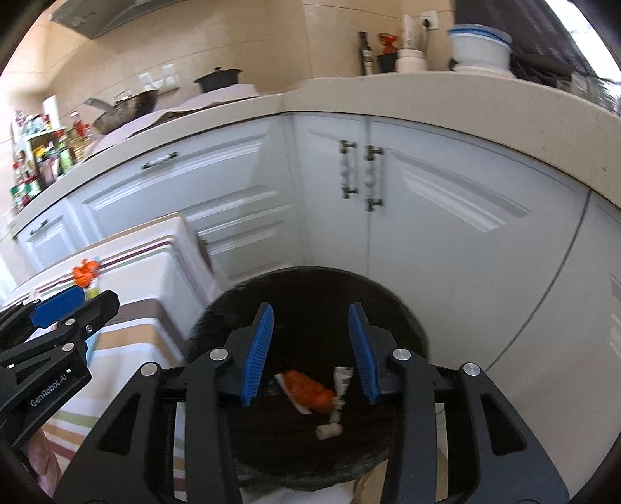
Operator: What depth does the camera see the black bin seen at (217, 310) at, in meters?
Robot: 0.291 meters
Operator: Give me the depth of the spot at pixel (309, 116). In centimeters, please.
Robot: 54.5 centimeters
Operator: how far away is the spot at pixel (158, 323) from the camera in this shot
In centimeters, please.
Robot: 19.1 centimeters
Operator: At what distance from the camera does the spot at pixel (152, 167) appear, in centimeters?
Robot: 56.8 centimeters
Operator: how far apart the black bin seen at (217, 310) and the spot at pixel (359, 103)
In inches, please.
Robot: 14.2 inches
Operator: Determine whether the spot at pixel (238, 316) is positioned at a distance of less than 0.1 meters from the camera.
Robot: nope
